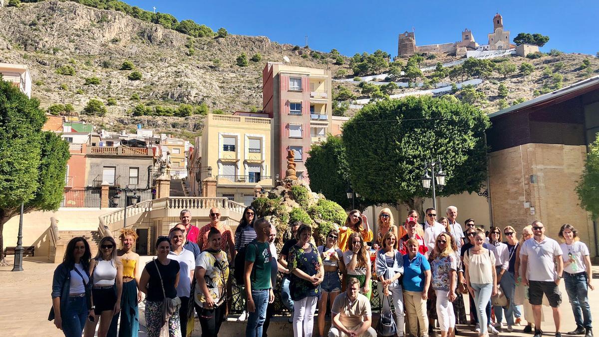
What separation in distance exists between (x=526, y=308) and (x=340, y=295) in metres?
3.74

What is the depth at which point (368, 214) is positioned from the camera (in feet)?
142

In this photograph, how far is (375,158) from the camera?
27.5m

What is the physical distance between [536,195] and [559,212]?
156 cm

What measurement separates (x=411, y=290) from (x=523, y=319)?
10.9 feet

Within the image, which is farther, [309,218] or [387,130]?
[387,130]

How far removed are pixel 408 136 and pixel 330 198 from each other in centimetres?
1207

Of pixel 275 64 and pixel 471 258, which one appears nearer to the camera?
pixel 471 258

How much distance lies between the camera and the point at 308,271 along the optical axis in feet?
19.7

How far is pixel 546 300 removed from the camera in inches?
343

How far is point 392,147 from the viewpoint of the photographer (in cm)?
2678

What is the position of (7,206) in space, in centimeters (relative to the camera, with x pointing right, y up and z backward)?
(-1394, -183, -2117)

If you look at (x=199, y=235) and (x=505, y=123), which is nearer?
(x=199, y=235)

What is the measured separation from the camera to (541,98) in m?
24.4

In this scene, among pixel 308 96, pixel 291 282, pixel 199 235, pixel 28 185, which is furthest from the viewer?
pixel 308 96

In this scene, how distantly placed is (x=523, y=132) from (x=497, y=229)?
61.9ft

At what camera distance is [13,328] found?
855 centimetres

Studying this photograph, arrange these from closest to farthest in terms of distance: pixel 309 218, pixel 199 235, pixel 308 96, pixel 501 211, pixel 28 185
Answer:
pixel 199 235 → pixel 309 218 → pixel 28 185 → pixel 501 211 → pixel 308 96

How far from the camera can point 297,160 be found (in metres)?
45.2

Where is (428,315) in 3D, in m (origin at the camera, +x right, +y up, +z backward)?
(2.09, -2.40, -7.23)

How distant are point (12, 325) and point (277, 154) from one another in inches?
1446

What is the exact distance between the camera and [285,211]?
886cm

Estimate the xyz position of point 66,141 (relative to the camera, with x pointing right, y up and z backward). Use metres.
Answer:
(-14.55, 1.68, -27.73)
